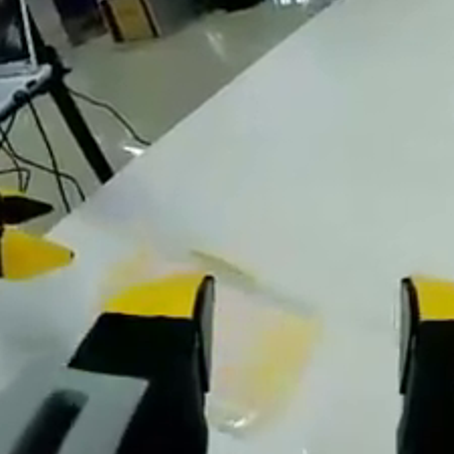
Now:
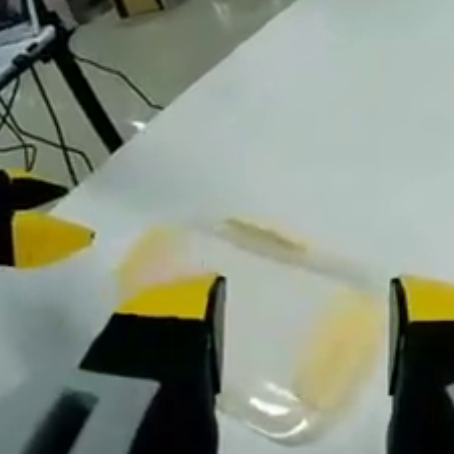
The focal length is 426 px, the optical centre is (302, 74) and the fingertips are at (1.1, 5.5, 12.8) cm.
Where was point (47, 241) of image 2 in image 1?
[30, 256]
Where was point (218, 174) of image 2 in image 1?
[196, 210]
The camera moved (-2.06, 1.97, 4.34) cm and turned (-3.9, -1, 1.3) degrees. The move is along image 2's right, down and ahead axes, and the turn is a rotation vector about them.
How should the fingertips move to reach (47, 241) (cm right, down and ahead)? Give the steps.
Same point in image 1: (30, 256)
Lens distortion: too large to triangulate
Estimated depth ≈ 17.9 cm
Right of the camera ≈ -13.2 cm
Down from the camera ≈ 8.6 cm
Offset = (right, down, depth) − fingertips = (-13.2, 8.6, 17.9) − (1.1, 5.5, 12.8) = (-14.3, 3.1, 5.1) cm
Between the fingers? no
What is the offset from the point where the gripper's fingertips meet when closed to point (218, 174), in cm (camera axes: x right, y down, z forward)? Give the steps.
Same point in image 1: (196, 210)
Lens distortion: too large to triangulate
Estimated depth ≈ 35.8 cm
Right of the camera ≈ -7.2 cm
Down from the camera ≈ 8.7 cm
Offset = (right, down, depth) − fingertips = (-7.2, 8.7, 35.8) − (1.1, 5.5, 12.8) = (-8.3, 3.2, 23.0) cm
Between the fingers? no
